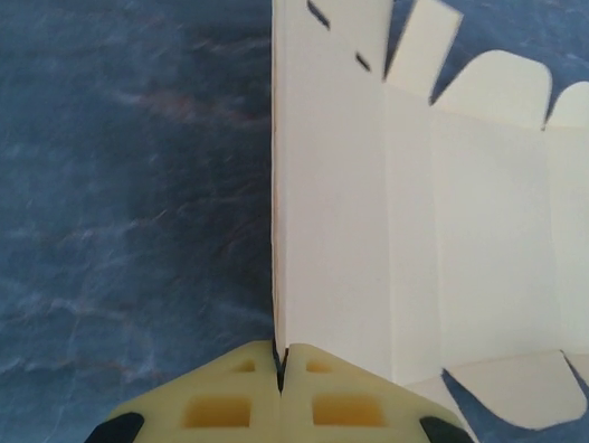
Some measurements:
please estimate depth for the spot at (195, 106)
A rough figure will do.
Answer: 7 inches
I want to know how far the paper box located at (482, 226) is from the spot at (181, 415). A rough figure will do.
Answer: 9 inches
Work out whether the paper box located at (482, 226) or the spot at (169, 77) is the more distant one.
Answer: the paper box located at (482, 226)
